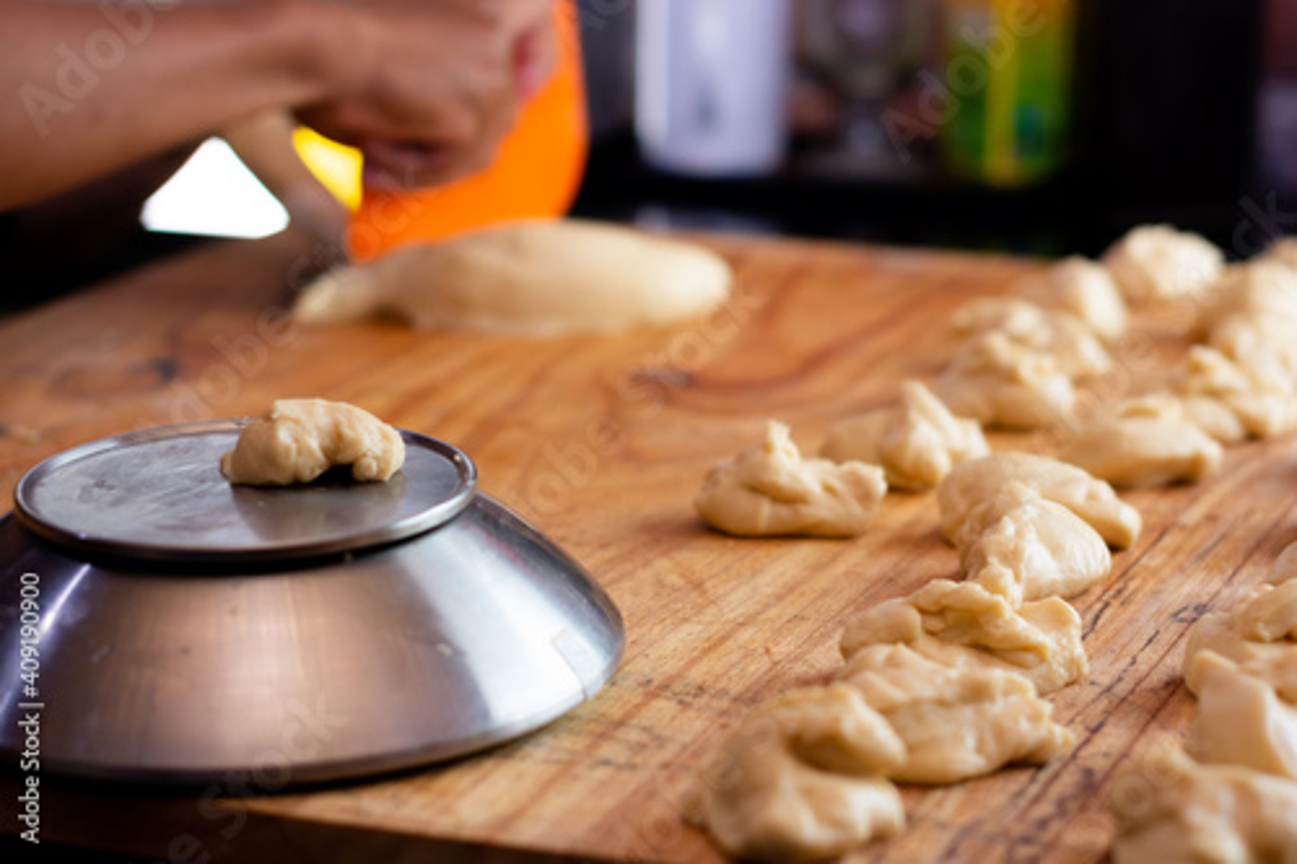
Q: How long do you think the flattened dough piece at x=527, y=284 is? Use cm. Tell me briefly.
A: I'd put the flattened dough piece at x=527, y=284 at 23 cm.
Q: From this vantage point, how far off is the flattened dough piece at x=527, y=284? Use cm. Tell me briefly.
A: Looks like 136 cm.
